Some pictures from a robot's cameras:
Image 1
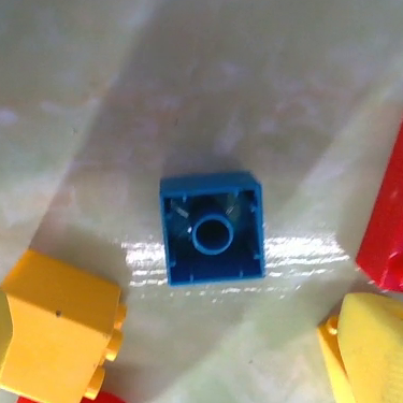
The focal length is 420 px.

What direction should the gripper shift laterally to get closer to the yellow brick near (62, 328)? Left
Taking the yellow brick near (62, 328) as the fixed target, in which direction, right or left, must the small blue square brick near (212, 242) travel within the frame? Left
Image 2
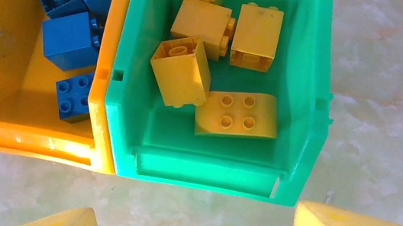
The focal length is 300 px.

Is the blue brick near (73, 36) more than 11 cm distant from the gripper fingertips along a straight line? Yes
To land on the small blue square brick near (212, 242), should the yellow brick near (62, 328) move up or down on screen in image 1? Up
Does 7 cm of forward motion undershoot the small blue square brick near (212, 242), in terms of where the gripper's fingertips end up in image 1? No
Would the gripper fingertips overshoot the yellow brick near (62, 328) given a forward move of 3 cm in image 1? Yes
